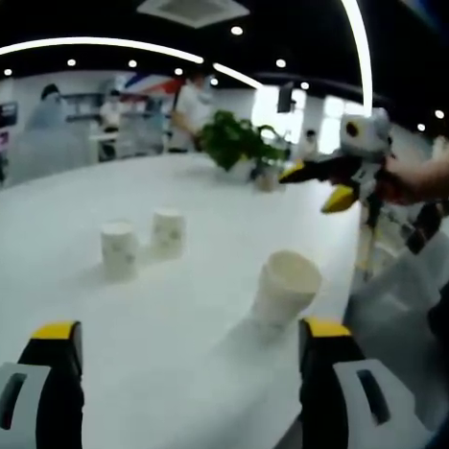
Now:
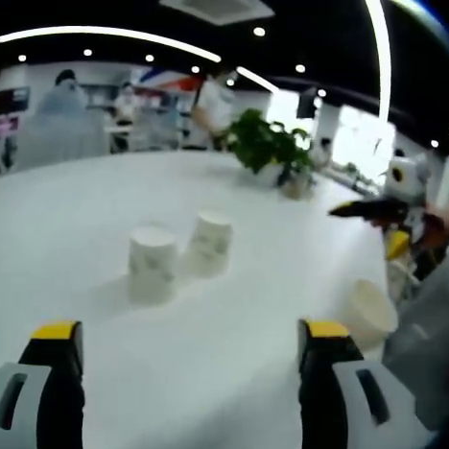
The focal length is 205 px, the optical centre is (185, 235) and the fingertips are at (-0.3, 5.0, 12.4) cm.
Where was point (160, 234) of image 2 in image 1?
[123, 226]
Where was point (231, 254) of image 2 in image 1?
[187, 240]
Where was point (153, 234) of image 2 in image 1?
[118, 227]
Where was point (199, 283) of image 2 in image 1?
[158, 265]
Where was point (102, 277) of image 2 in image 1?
[81, 267]
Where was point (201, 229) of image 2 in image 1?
[158, 221]
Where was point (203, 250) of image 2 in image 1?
[161, 238]
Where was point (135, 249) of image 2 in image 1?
[104, 239]
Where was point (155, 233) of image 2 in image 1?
[120, 226]
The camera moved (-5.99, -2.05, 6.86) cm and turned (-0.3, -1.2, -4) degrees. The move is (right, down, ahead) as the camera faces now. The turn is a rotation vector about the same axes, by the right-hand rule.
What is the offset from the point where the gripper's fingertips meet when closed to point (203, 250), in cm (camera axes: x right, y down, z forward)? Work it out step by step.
Same point in image 1: (161, 238)
Lens distortion: small
With the camera's turn undone = (161, 238) rotated by (0.3, 1.2, 4) degrees = (165, 235)
Shift in x = 165 − 203 = -38 px
Pixels from centre = 165 − 185 = -20 px
Depth = (focal length × move right − pixels from centre × move ahead) / shift = (205 × (-5.99) − (-20) × 6.86) / (-38) = (-1227.95 − (-137.2)) / (-38) = -1090.75 / (-38) = 28.7 cm
Right of the camera = (x − centre x) × depth / focal length = (203 − 185) × 28.7 / 205 = 2.5 cm
Down from the camera = (y − centre y) × depth / focal length = (250 − 235) × 28.7 / 205 = 2.1 cm
Offset = (right, down, depth) − fingertips = (2.5, 2.1, 28.7) − (-0.3, 5.0, 12.4) = (2.8, -2.9, 16.3) cm
If I closed now, would that point be between the fingertips? no
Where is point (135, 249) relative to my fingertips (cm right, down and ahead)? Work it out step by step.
Same point in image 1: (104, 239)
Lens distortion: too large to triangulate
Depth by eye ≈ 21.7 cm
Right of the camera = (x − centre x) × depth / focal length = (135 − 185) × 21.7 / 205 = -5.3 cm
Down from the camera = (y − centre y) × depth / focal length = (249 − 235) × 21.7 / 205 = 1.5 cm
Offset = (right, down, depth) − fingertips = (-5.3, 1.5, 21.7) − (-0.3, 5.0, 12.4) = (-5.0, -3.5, 9.3) cm
If I closed now, would that point be between the fingertips? no
